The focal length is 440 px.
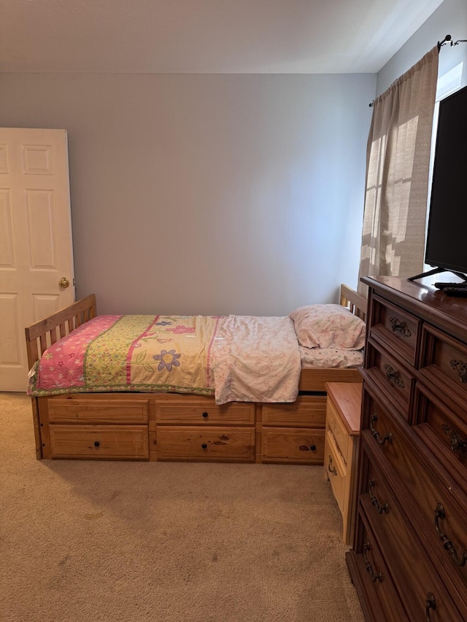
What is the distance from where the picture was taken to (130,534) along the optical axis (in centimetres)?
200

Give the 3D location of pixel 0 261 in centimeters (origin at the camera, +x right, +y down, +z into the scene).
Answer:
(-183, -39, 347)

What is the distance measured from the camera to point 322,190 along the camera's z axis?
346 cm

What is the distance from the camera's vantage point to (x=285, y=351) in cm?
258

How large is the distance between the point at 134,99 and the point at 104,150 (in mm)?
446

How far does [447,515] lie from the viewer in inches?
38.8

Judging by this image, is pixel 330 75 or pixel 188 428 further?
pixel 330 75

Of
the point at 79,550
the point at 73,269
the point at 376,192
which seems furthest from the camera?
the point at 73,269

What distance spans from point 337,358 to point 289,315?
914 millimetres

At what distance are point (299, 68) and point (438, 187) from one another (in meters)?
2.26

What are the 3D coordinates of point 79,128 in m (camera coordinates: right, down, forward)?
(-1.19, -1.41, 3.42)

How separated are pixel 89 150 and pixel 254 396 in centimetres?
233

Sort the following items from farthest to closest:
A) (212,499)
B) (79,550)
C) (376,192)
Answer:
(376,192) > (212,499) > (79,550)

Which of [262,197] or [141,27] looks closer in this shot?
[141,27]

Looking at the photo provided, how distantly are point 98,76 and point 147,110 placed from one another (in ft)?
1.41

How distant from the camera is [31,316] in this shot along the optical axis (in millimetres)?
3518

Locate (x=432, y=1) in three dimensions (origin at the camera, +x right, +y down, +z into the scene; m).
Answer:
(0.97, -1.51, 2.16)

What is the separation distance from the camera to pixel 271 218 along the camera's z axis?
11.5 ft

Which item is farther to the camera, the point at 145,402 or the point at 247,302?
the point at 247,302

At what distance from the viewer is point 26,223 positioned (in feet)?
11.2

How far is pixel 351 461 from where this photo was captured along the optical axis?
1.88m

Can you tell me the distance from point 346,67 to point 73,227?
2386 mm

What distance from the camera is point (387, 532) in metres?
1.36
